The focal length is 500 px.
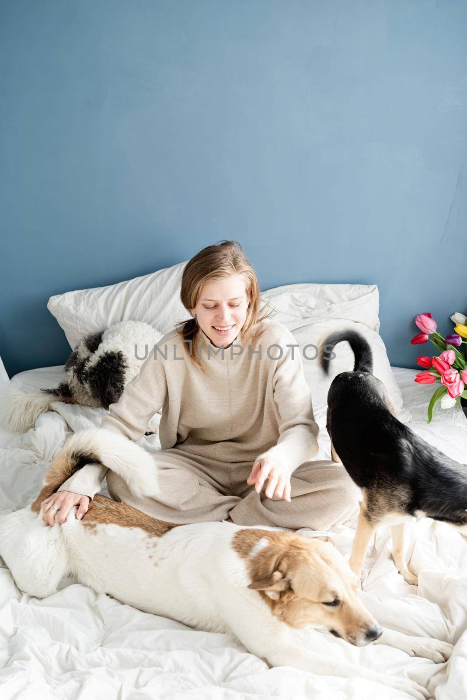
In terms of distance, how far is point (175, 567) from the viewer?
1.20 m

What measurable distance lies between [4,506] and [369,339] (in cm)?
177

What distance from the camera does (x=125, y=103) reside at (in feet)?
8.02

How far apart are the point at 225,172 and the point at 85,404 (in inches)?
52.9

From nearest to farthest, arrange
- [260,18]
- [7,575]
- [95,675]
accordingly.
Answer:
1. [95,675]
2. [7,575]
3. [260,18]

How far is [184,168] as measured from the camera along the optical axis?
2.55m

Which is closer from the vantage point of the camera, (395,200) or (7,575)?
(7,575)

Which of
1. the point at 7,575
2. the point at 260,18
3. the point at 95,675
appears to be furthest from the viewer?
the point at 260,18

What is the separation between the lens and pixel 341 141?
8.27 feet

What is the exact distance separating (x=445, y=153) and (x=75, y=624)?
254 cm

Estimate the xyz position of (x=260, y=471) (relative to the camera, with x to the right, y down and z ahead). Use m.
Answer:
(0.07, 0.30, 1.22)

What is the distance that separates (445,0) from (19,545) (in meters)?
2.80

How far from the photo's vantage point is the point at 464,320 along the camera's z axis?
2643 millimetres

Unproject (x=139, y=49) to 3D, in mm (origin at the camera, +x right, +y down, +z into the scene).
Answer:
(-447, -1424, 2383)

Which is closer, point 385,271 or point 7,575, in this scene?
point 7,575

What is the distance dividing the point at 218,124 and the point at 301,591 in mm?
2183

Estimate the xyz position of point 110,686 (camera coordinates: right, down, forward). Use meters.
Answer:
(-0.25, 0.68, 1.02)

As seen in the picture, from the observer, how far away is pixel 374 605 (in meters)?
1.21

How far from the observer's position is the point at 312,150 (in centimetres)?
254

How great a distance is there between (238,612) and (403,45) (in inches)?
98.7

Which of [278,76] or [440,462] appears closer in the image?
[440,462]

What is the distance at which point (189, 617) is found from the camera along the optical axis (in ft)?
3.98

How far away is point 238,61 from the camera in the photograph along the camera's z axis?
2.40 metres
